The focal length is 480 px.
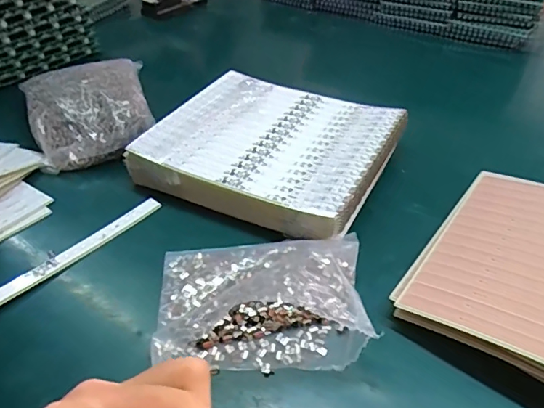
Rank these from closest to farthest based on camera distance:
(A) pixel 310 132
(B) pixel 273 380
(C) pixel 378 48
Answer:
1. (B) pixel 273 380
2. (A) pixel 310 132
3. (C) pixel 378 48

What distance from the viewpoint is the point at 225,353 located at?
1.441 feet

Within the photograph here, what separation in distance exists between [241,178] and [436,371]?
29.2 centimetres

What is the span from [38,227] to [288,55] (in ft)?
2.542

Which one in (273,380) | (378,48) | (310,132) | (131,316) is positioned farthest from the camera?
(378,48)

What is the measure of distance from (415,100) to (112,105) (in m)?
0.710

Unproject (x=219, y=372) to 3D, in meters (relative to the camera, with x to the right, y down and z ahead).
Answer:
(-0.046, 0.149, 0.426)

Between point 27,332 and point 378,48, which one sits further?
point 378,48

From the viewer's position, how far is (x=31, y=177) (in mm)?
658

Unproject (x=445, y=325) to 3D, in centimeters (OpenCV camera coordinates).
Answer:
(15.8, 11.0, 43.4)

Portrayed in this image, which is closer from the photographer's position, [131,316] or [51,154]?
[131,316]

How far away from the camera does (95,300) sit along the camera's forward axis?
496 mm

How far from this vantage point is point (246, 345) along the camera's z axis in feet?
1.457

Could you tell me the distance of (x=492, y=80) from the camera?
1.067 meters

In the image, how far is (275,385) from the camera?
0.420 m

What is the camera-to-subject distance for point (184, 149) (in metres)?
0.611

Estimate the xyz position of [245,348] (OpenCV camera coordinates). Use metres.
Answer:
(-0.025, 0.132, 0.442)

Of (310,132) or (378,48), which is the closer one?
(310,132)

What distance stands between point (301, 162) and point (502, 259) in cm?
24.8

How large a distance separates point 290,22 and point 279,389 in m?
0.956

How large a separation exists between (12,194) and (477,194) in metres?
0.584

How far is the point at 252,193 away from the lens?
54.6 cm

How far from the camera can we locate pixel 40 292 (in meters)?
0.506
